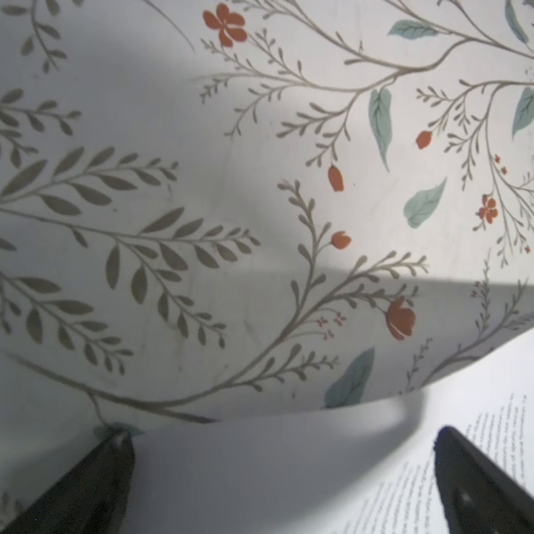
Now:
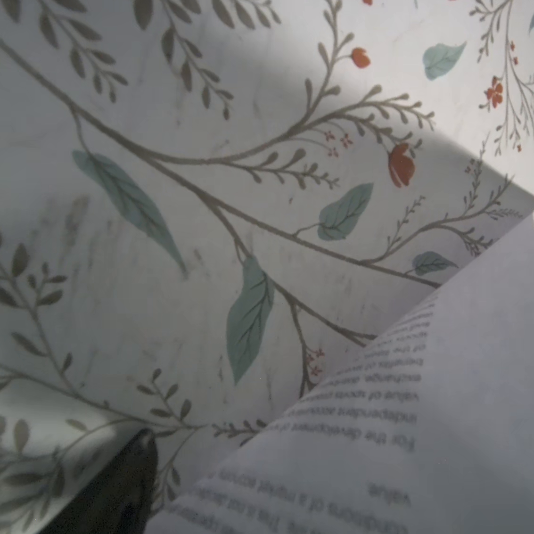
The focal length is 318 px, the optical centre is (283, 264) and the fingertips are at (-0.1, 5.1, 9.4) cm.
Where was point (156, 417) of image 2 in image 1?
out of view
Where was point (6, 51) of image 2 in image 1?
[33, 369]
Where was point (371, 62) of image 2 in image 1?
[352, 239]
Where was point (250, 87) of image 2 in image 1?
[239, 311]
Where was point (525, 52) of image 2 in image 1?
[512, 158]
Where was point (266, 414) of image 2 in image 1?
out of view
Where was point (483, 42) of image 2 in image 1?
[464, 170]
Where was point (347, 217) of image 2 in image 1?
[353, 390]
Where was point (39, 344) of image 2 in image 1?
out of view
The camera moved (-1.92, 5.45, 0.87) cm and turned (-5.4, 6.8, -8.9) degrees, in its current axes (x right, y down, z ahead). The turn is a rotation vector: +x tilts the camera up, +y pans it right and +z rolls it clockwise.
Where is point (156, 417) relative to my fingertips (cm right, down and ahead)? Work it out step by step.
In image 1: out of view, so can't triangulate
Depth by eye ≈ 9.8 cm
Right of the camera ≈ -3.9 cm
Down from the camera ≈ 4.4 cm
From the fingertips = (right, down, depth) - fingertips = (-3.9, 4.4, 9.8) - (-0.1, 5.1, 9.4) = (-3.8, -0.7, 0.4) cm
Between the fingers? maybe
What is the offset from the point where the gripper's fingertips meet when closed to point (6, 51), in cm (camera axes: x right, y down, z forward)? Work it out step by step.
In image 1: (33, 369)
Lens distortion: small, but non-square pixels can throw off triangulation
Depth by eye ≈ 7.4 cm
Right of the camera ≈ -6.5 cm
Down from the camera ≈ -4.7 cm
From the fingertips = (right, down, depth) - fingertips = (-6.5, -4.7, 7.4) - (-0.1, 5.1, 9.4) = (-6.4, -9.8, -2.0) cm
Between the fingers? no
